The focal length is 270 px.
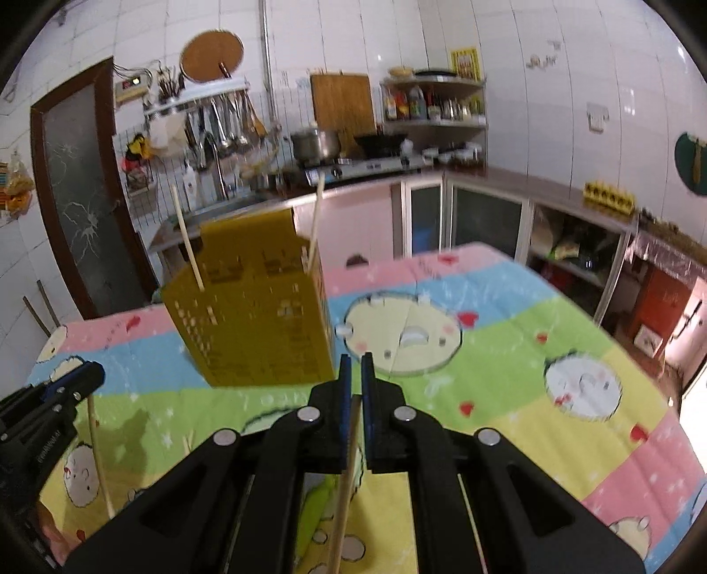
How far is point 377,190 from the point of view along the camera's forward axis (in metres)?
1.309

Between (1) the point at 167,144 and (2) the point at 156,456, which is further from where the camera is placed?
(1) the point at 167,144

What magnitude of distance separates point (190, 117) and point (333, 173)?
0.862 meters

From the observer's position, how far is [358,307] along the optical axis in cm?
36.4

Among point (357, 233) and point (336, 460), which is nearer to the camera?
point (336, 460)

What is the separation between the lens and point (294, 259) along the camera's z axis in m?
0.284

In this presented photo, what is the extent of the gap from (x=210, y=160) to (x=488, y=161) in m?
1.820

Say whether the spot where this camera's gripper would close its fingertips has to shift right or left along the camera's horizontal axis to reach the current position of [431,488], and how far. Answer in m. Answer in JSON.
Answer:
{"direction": "right", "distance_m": 0.017}

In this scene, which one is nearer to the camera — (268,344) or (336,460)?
(336,460)

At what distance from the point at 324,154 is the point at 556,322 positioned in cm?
122.8

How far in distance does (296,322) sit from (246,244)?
106 millimetres

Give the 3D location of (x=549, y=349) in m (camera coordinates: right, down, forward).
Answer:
(0.222, 0.068, 0.246)

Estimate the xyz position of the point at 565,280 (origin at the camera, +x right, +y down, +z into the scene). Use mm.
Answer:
(1095, -51, 1100)

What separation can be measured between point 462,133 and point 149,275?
236.1 cm

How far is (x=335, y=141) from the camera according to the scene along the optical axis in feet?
3.953

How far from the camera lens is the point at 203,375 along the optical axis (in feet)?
0.940

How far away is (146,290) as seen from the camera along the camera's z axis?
4.335 ft

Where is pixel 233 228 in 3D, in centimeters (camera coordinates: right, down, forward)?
(-12.6, -6.4, 26.0)

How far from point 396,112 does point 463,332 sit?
186.2 cm

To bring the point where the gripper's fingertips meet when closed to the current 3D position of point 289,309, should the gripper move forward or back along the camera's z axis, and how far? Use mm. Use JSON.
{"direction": "forward", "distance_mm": 97}

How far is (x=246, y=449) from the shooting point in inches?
2.64

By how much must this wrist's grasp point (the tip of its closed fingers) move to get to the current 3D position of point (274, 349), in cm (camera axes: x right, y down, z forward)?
(-7.8, 2.0, 11.8)

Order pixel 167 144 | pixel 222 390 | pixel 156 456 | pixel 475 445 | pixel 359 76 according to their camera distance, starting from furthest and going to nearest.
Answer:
pixel 359 76 → pixel 167 144 → pixel 222 390 → pixel 156 456 → pixel 475 445

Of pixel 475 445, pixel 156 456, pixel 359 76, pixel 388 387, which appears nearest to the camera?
pixel 475 445

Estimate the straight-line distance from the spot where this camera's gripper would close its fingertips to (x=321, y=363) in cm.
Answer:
14.1

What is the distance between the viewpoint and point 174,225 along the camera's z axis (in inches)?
40.57

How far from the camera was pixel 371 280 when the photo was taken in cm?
41.5
